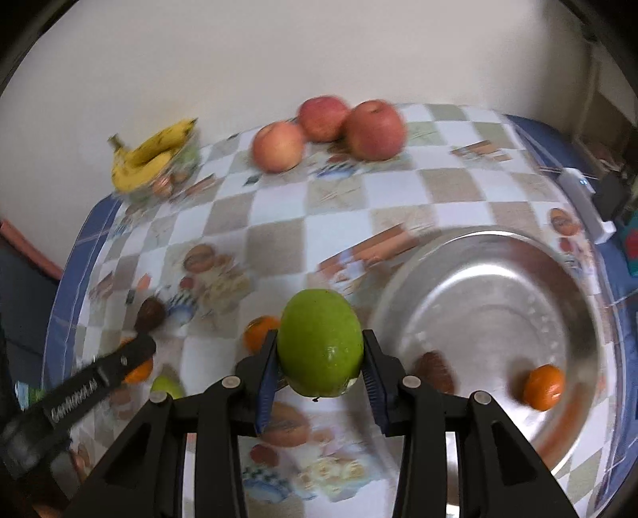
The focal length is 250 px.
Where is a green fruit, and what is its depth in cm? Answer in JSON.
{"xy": [319, 338], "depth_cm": 9.4}
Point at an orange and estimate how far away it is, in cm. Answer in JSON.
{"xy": [255, 331], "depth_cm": 17.9}
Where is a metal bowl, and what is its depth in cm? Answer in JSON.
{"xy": [490, 297], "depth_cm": 17.6}
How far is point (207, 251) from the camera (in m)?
0.266
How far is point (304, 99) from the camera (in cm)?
34.0
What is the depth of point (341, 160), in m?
0.289
